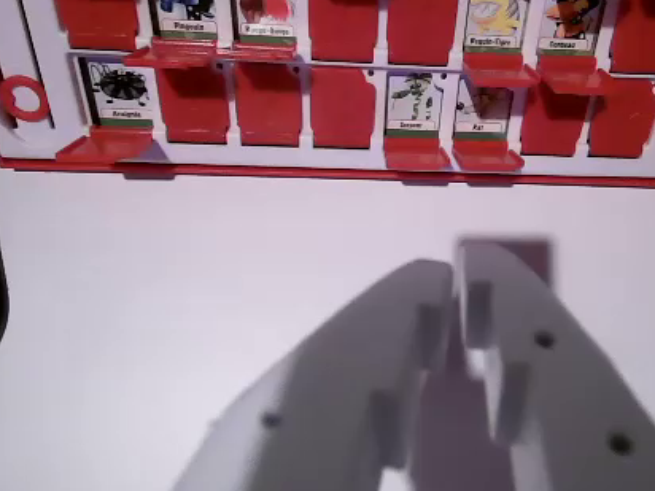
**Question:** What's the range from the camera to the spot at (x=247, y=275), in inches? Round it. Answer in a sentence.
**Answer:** Seen from the camera, the spot at (x=247, y=275) lies at a depth of 10 in.

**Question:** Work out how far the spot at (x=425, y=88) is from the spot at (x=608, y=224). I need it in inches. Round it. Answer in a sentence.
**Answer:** The distance of the spot at (x=425, y=88) from the spot at (x=608, y=224) is about 4 in.

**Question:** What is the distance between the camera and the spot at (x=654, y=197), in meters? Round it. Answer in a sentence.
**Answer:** The camera sees the spot at (x=654, y=197) at a depth of 0.25 m.

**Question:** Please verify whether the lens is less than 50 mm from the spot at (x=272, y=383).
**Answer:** No

